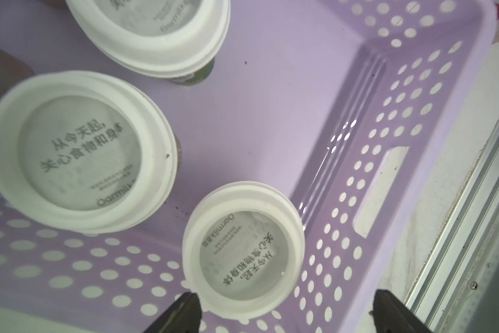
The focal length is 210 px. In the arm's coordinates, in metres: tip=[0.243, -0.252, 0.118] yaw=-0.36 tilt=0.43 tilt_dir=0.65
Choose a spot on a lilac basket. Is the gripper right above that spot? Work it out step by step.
Lilac basket: at (342, 69)
Where the gripper would land: (267, 267)
Gap right in the picture ≈ 0.084 m
Gap up in the picture ≈ 0.133 m
Picture right, in the arm's axes = (cos(yaw), sin(yaw)) = (cos(-0.36), sin(-0.36)) = (0.936, -0.352)
Picture up, in the arm's axes = (-sin(yaw), cos(yaw)) = (0.352, 0.936)
Move = gap right × picture right + gap up × picture up = 0.084 × (0.936, -0.352) + 0.133 × (0.352, 0.936) = (0.125, 0.095) m
Goal = tip + move = (0.243, -0.252) + (0.125, 0.095) = (0.368, -0.157) m
Distance to move = √(0.125² + 0.095²) = 0.157 m
Lined up (within 0.02 m)? 0.157 ≥ 0.02, so no
